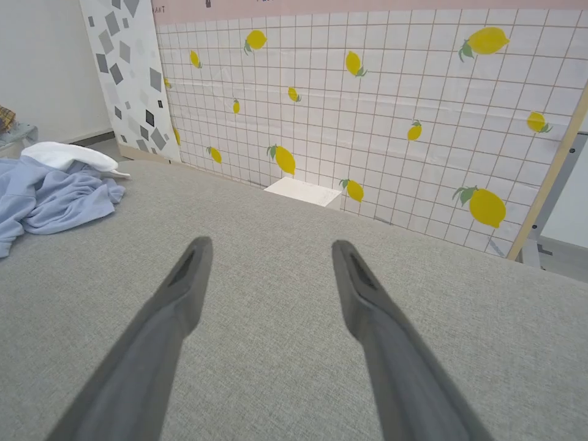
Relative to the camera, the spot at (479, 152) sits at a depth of 29.0 in.
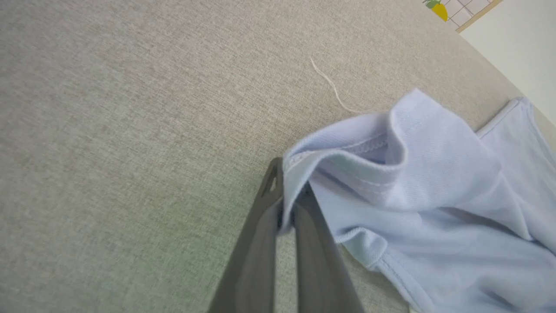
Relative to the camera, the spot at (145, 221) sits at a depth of 4.2 in.
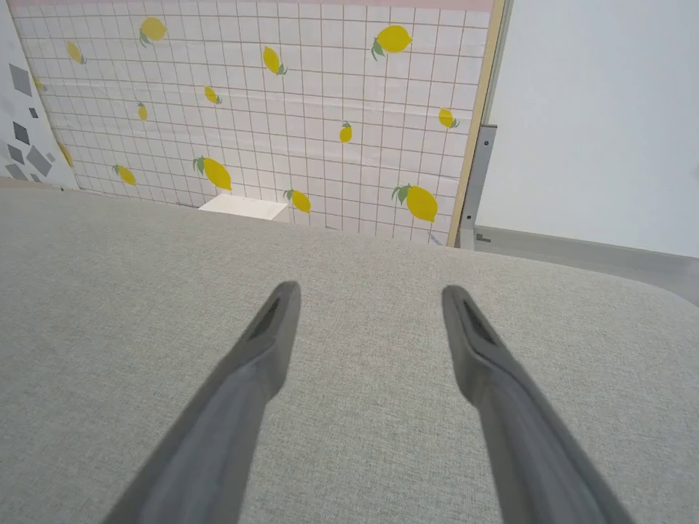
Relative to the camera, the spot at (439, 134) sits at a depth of 32.1 in.
